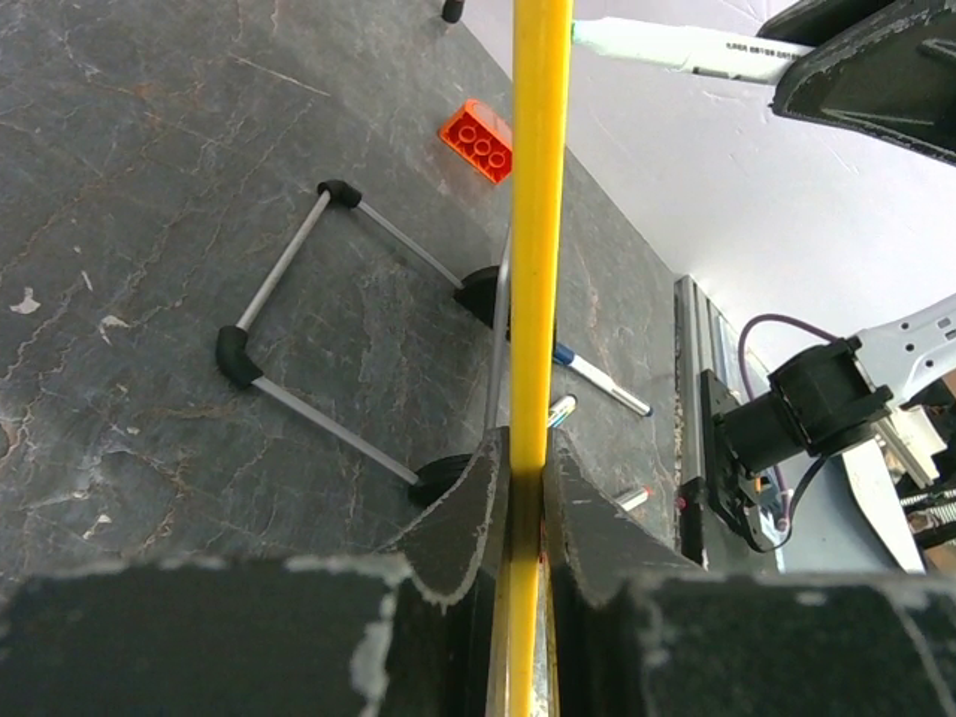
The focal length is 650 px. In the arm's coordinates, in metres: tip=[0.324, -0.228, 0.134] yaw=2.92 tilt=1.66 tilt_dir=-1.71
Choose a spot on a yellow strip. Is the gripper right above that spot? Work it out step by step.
Yellow strip: at (534, 171)
Where the gripper would land: (267, 618)
Offset right in the image ≈ -0.052 m (measured in the arm's xy plane; from this camera angle, the point appears right of the landing spot)
Offset up in the image ≈ -0.019 m (measured in the arm's xy plane; from this camera angle, the point appears above the landing spot)
Image right, in the arm's axes = (cos(yaw), sin(yaw)) = (cos(2.92), sin(2.92)) = (-0.976, 0.220)
Image up, in the arm's axes = (-sin(yaw), cos(yaw)) = (-0.220, -0.976)
Move = offset right × image right + offset up × image up = -0.052 × (-0.976, 0.220) + (-0.019) × (-0.220, -0.976) = (0.055, 0.007) m
Target = tip + move = (0.324, -0.228) + (0.055, 0.007) = (0.379, -0.221) m
Distance to move = √(0.055² + 0.007²) = 0.055 m
Lined up (within 0.02 m)? 0.055 ≥ 0.02, so no
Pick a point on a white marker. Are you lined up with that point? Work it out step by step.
White marker: at (696, 51)
Where the gripper would land: (267, 618)
Offset right in the image ≈ -0.017 m (measured in the arm's xy plane; from this camera angle, the point appears right of the landing spot)
Offset up in the image ≈ 0.061 m
Image right, in the arm's axes = (cos(yaw), sin(yaw)) = (cos(2.92), sin(2.92)) = (-0.976, 0.220)
Image up, in the arm's axes = (-sin(yaw), cos(yaw)) = (-0.220, -0.976)
Move = offset right × image right + offset up × image up = -0.017 × (-0.976, 0.220) + 0.061 × (-0.220, -0.976) = (0.003, -0.063) m
Target = tip + move = (0.324, -0.228) + (0.003, -0.063) = (0.327, -0.291) m
Distance to move = √(0.003² + (-0.063)²) = 0.063 m
Lined up (within 0.02 m)? 0.063 ≥ 0.02, so no
